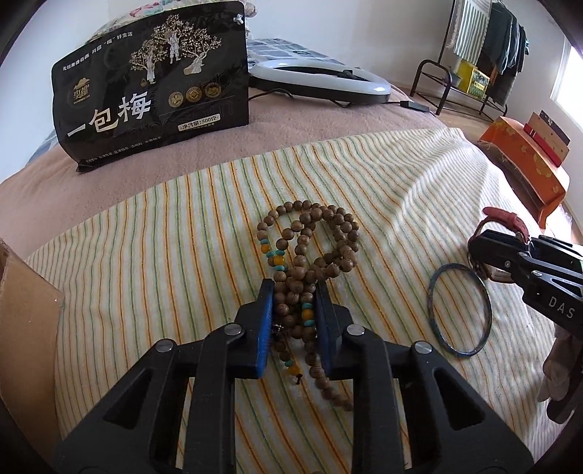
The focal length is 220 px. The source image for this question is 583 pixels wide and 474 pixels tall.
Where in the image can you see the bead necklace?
(310, 252)

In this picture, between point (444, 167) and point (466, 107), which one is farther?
point (466, 107)

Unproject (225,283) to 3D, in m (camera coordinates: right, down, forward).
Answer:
(-0.038, 0.030, 0.120)

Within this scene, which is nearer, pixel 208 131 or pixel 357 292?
pixel 357 292

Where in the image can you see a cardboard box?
(26,314)

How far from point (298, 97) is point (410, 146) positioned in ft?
0.560

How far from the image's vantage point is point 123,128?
0.168m

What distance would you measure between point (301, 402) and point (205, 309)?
7.0 cm

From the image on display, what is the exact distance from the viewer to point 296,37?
105.3cm

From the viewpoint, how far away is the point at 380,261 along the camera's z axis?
13.3cm

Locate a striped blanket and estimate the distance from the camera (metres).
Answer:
(383,175), 0.184 metres

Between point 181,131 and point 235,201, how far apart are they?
0.408 feet

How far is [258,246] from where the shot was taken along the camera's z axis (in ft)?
0.443

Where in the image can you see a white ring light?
(321,80)

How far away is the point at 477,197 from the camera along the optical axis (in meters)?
0.182

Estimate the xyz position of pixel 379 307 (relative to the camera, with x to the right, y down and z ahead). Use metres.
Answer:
(0.049, 0.044, 0.116)

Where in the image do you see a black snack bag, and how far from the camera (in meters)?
[153, 84], 0.157 meters

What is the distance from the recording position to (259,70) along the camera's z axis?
284mm

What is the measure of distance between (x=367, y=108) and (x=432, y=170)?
0.513 ft

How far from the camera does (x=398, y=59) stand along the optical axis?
1314mm

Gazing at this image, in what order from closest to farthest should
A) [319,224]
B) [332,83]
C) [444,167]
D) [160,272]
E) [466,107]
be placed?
[160,272] → [319,224] → [444,167] → [332,83] → [466,107]

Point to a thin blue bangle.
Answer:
[460, 310]

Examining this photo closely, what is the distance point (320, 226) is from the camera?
14.6 centimetres
